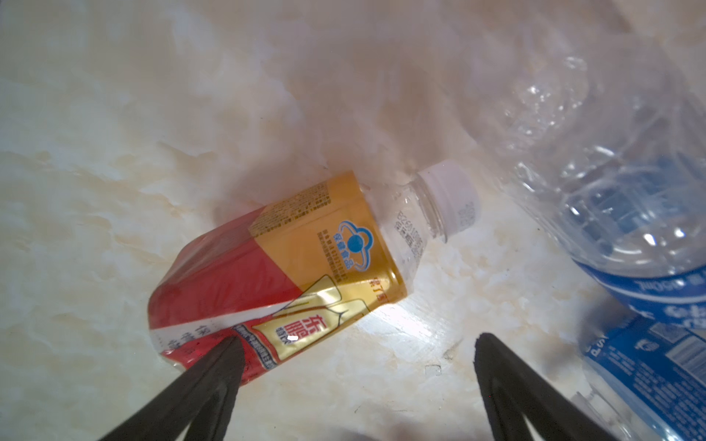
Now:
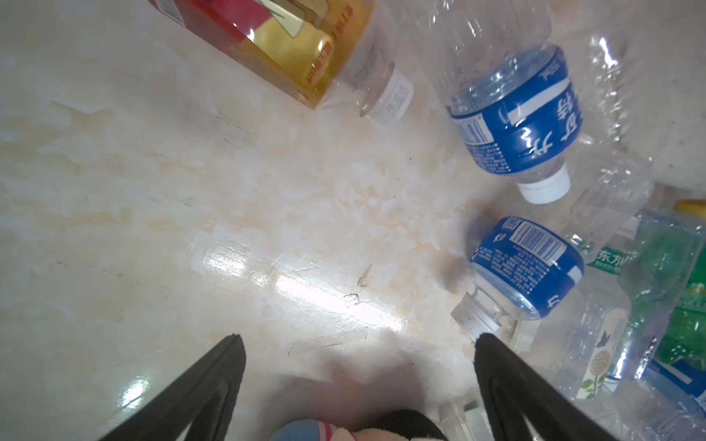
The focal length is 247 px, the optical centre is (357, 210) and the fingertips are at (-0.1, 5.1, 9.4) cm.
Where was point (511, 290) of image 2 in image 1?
[662, 425]
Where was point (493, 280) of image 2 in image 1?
[631, 401]
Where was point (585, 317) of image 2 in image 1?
out of view
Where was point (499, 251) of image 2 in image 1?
[648, 367]
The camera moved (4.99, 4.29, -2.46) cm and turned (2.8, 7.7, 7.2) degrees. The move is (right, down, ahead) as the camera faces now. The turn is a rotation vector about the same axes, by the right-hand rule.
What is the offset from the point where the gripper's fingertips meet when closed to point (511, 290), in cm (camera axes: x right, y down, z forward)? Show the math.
In image 1: (662, 425)
Lens distortion: small
Without the rotation = (662, 425) rotated by (-2.8, -7.7, -7.2) degrees = (620, 379)
Shift in x = 620 − 511 = 109 px
Pixels from centre = 620 − 357 = 263 px
Depth = (focal length × move right − pixels from centre × move ahead) / shift = (247 × 4.99 − 263 × (-2.46)) / 109 = (1232.53 − (-646.98)) / 109 = 1879.51 / 109 = 17.2 cm
Right of the camera ≈ 10.8 cm
Down from the camera ≈ 5.3 cm
From the fingertips = (right, down, depth) − fingertips = (10.8, 5.3, 17.2) − (-0.1, 5.1, 9.4) = (10.9, 0.2, 7.8) cm
Between the fingers? no
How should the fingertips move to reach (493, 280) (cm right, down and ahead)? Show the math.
In image 1: (631, 401)
Lens distortion: small
Without the rotation = (631, 401) rotated by (-2.8, -7.7, -7.2) degrees = (593, 363)
Shift in x = 593 − 493 = 100 px
Pixels from centre = 593 − 357 = 236 px
Depth = (focal length × move right − pixels from centre × move ahead) / shift = (247 × 4.99 − 236 × (-2.46)) / 100 = (1232.53 − (-580.56)) / 100 = 1813.09 / 100 = 18.1 cm
Right of the camera ≈ 10.0 cm
Down from the camera ≈ 4.9 cm
From the fingertips = (right, down, depth) − fingertips = (10.0, 4.9, 18.1) − (-0.1, 5.1, 9.4) = (10.1, -0.2, 8.7) cm
Between the fingers? no
